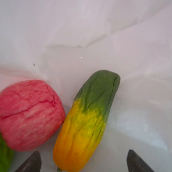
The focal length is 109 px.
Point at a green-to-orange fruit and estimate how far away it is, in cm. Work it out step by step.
Pixel: (83, 127)
Edges: (68, 113), (105, 129)
Size in the image = √((105 − 68)² + (129 − 113)²) = 40 px
Actual size ≈ 4.4 cm
Distance from the camera = focal length × actual size ÷ size in the image = 109 × 4.4 ÷ 40 = 12.0 cm
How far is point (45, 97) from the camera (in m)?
0.123
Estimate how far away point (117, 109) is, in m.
0.173
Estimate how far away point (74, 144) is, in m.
0.104
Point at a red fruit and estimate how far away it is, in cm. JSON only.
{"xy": [27, 115], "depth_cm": 10.7}
